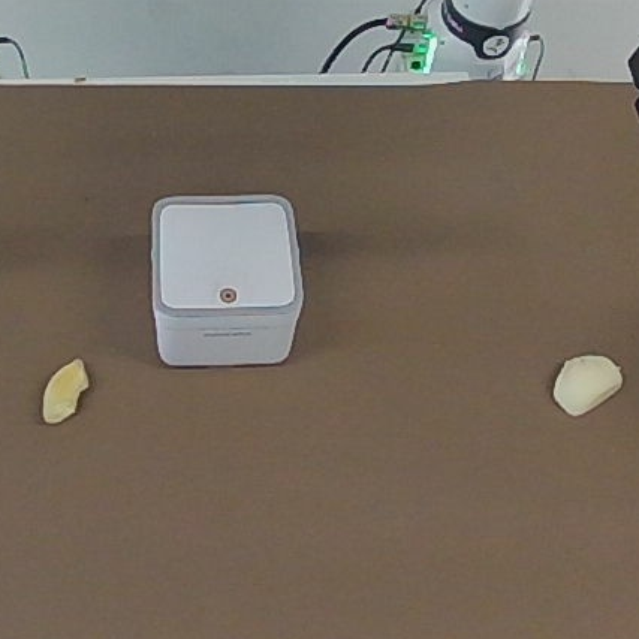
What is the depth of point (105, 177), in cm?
114.3
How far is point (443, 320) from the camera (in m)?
1.030
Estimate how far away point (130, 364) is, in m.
0.991
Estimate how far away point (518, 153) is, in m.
1.171
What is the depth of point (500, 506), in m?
0.906
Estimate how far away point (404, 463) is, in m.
0.931
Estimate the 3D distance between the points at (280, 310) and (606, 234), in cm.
46.2
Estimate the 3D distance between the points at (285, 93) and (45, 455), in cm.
59.1
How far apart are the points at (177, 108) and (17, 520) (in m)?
0.575
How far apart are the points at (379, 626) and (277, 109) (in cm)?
65.9
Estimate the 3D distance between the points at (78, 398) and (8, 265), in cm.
20.3
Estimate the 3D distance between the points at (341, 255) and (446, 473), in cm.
28.2
